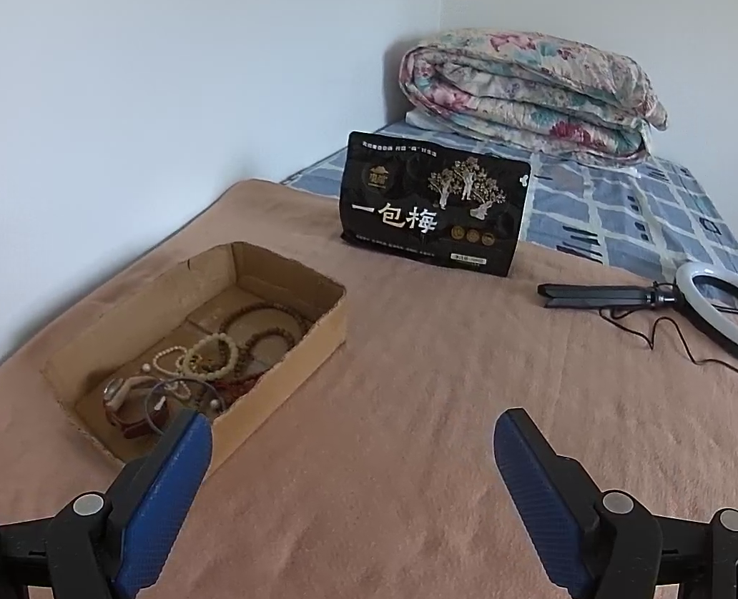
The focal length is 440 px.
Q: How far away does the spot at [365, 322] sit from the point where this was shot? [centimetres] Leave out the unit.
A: 47.4
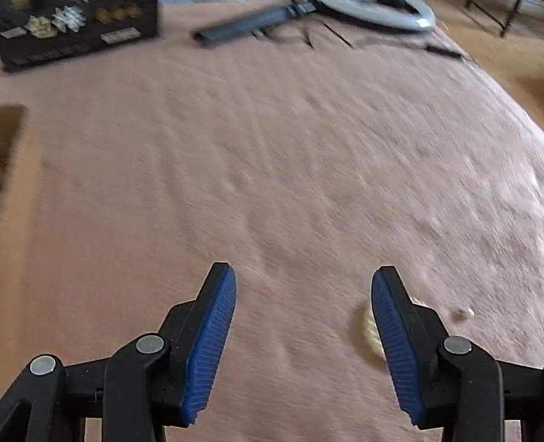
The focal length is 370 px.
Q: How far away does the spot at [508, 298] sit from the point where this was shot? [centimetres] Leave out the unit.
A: 27.8
